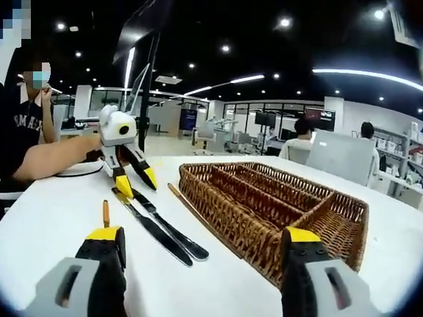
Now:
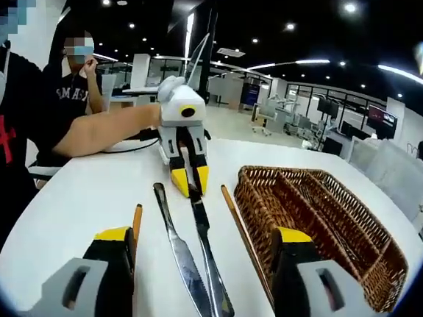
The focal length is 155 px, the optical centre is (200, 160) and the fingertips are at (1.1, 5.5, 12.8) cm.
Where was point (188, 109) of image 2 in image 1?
[124, 127]
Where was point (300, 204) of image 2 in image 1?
[233, 182]
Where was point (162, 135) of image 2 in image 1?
[105, 153]
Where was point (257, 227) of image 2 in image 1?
[201, 201]
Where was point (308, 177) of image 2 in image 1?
[240, 167]
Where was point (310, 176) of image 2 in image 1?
[242, 166]
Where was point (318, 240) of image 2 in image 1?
[256, 201]
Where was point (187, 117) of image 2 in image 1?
[124, 134]
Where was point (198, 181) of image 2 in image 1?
[148, 179]
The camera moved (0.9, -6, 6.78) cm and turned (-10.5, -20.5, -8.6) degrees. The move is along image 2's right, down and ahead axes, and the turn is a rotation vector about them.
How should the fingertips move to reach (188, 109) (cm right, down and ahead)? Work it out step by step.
Match in image 1: (124, 127)
Lens distortion: too large to triangulate
Estimated depth ≈ 23.8 cm
Right of the camera ≈ -1.9 cm
Down from the camera ≈ -8.1 cm
From the fingertips = (right, down, depth) - fingertips = (-1.9, -8.1, 23.8) - (1.1, 5.5, 12.8) = (-3.0, -13.6, 11.0) cm
Between the fingers? no
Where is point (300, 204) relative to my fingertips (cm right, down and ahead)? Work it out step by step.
Match in image 1: (233, 182)
Lens distortion: too large to triangulate
Estimated depth ≈ 19.6 cm
Right of the camera ≈ 15.4 cm
Down from the camera ≈ 6.9 cm
From the fingertips = (right, down, depth) - fingertips = (15.4, 6.9, 19.6) - (1.1, 5.5, 12.8) = (14.3, 1.4, 6.8) cm
Between the fingers? no
